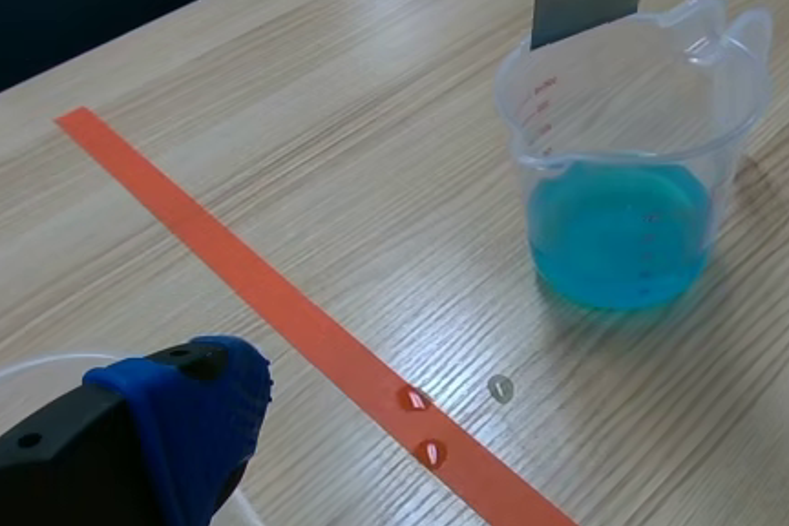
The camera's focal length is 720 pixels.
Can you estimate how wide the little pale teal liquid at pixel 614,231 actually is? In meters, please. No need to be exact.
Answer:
~0.07 m
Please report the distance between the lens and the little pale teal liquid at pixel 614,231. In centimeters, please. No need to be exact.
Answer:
~25 cm
